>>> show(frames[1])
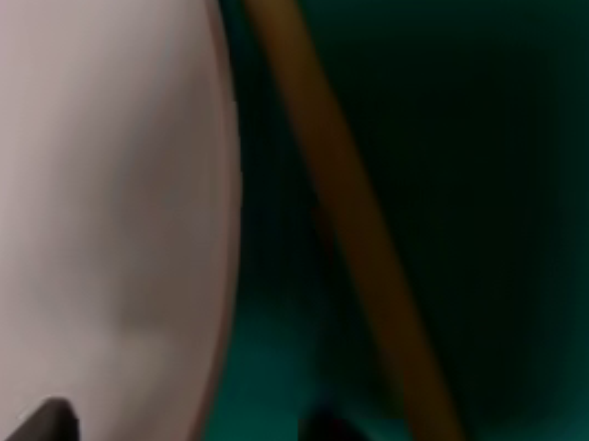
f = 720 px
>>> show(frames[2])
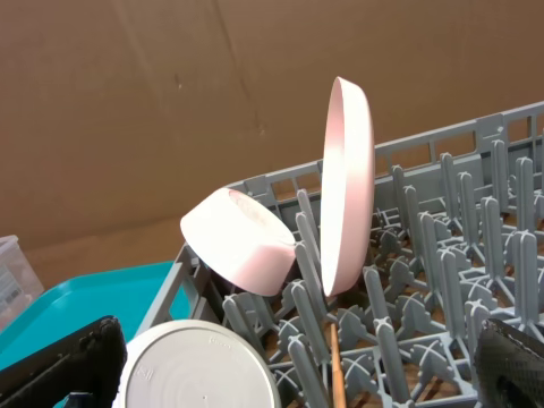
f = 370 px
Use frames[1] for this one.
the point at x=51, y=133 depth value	10.0 centimetres.
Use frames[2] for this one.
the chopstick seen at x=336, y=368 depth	26.8 centimetres.
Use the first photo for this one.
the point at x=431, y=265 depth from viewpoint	9.9 centimetres.
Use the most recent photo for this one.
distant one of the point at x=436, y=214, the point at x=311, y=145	The point at x=311, y=145.
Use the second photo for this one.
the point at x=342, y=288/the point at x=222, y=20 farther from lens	The point at x=222, y=20.
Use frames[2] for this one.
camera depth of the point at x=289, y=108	57.6 centimetres.
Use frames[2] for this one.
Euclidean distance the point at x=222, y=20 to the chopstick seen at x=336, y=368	48.3 centimetres.
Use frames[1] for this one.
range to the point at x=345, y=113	9.5 centimetres.
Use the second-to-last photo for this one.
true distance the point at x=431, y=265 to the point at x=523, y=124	2.1 centimetres.
